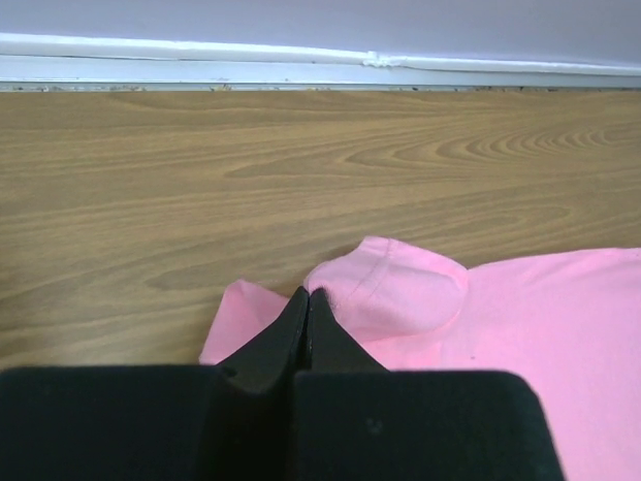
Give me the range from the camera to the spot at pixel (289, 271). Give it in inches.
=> Depth: 11.3in.
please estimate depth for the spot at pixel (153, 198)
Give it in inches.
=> About 10.7in from the camera.
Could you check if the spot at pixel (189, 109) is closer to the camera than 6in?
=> no
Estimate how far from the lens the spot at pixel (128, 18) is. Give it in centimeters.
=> About 28.6cm from the camera.
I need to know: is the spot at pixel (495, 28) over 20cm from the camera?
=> yes
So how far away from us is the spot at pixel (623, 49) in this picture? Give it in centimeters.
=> The depth is 47.7cm.
